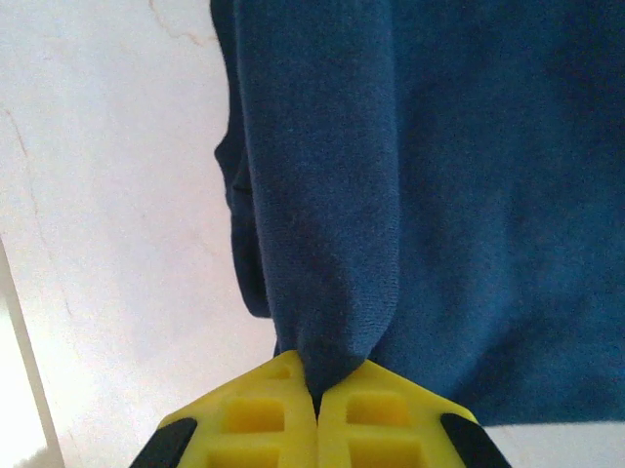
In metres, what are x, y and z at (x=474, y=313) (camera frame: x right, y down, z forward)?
(0.071, 0.035, 0.169)

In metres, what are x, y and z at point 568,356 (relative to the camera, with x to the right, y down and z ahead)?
(0.111, 0.053, 0.164)

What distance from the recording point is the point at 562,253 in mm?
161

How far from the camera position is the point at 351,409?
0.229 feet

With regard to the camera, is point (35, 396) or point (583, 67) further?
point (35, 396)

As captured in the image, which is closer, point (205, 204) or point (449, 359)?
point (449, 359)

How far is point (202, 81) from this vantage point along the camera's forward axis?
0.736ft

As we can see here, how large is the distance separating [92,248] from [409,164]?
24.9 cm

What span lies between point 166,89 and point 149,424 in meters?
0.26

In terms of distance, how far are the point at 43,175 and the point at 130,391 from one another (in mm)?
186

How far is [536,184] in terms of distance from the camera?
0.528 ft

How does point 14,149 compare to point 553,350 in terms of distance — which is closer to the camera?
point 553,350

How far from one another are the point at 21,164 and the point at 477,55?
34.1 cm

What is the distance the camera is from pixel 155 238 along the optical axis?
0.26 meters

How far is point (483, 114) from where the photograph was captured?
0.534 feet

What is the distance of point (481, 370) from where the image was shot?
176 millimetres

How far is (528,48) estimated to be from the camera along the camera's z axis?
0.15 metres
